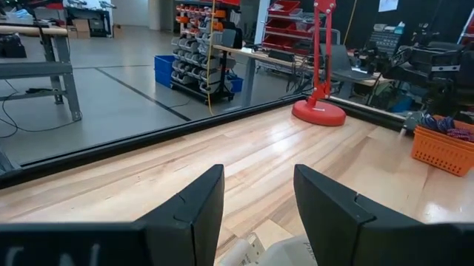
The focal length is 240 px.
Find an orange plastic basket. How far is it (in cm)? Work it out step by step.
Position in the image: (438, 150)
Endpoints: (437, 167), (448, 135)
Size in pixels = sqrt((448 - 437)^2 + (167 - 135)^2) = 34 px
Physical size ≈ 7.0 cm
Distance from the camera = focal length * physical size / size in pixels = 240 * 7.0 / 34 = 49.4 cm
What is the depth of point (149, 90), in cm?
355.0
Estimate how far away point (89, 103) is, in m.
2.845
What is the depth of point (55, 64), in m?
2.108
